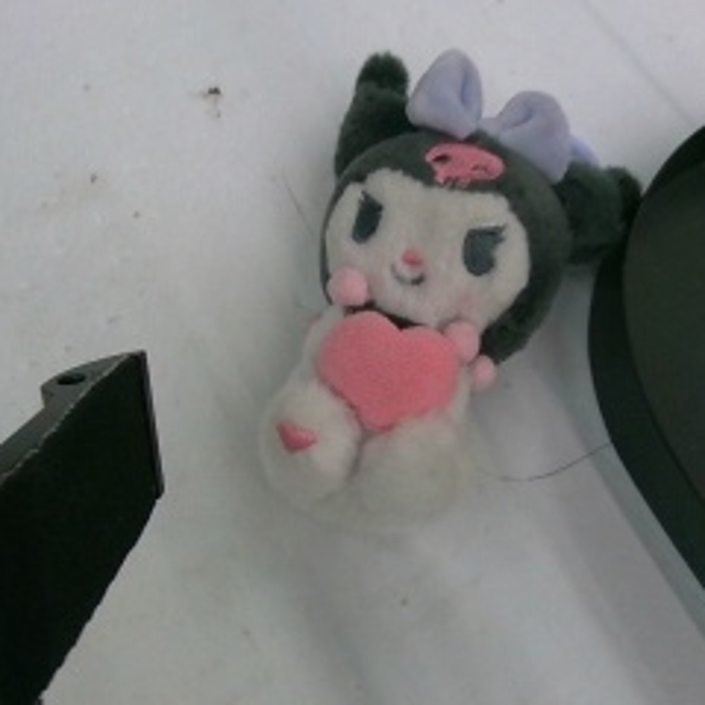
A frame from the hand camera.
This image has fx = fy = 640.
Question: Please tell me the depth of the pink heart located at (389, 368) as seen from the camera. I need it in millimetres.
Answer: 132

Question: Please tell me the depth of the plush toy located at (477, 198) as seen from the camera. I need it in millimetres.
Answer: 145

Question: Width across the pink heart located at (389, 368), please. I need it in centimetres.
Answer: 2.3

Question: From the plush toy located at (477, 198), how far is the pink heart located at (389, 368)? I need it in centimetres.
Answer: 4.5

